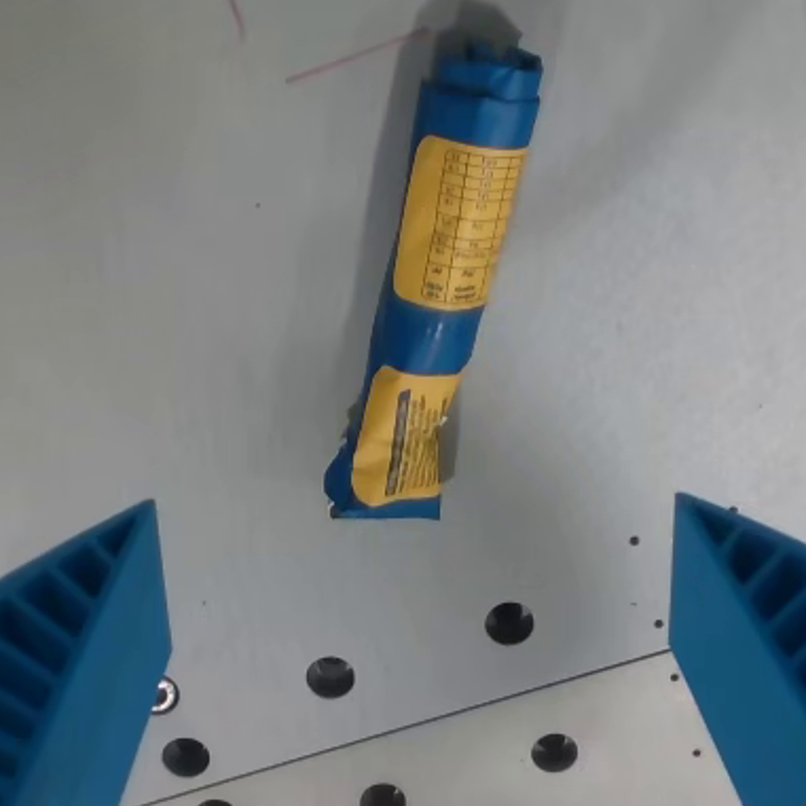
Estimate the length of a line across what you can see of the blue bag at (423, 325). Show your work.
Actual size ≈ 15.0 cm
Opposite edges: (376, 518), (491, 48)
Apparent size = sqrt((491 - 376)^2 + (518 - 48)^2) = 484 px
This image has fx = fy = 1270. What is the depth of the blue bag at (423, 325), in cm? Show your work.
Distance = focal length * actual size / apparent size = 1270 * 15.0 / 484 = 39.4 cm
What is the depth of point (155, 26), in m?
0.383
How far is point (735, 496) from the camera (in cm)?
45.6
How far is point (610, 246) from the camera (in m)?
0.416
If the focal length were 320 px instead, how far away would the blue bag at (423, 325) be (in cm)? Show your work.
Distance = focal length * actual size / apparent size = 320 * 15.0 / 484 = 9.9 cm
